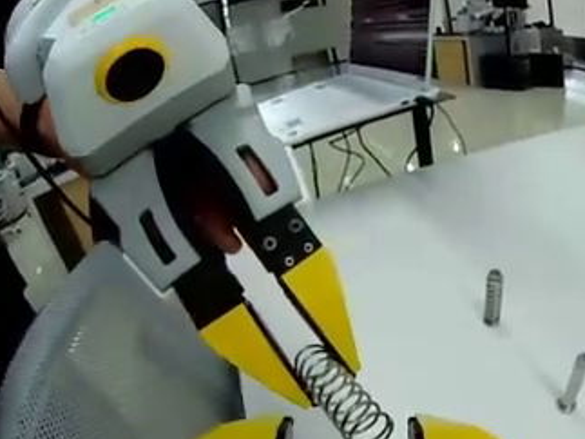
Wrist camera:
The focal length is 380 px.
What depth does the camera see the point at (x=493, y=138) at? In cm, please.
Looks like 283.7 cm.
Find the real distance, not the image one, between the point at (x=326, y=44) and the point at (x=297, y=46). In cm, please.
It comes to 45.4 cm.
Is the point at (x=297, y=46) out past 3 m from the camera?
yes
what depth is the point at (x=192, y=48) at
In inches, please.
Roughly 5.1 in.
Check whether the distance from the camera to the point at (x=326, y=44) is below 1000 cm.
yes
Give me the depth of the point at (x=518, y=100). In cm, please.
I'd say 379.9 cm.
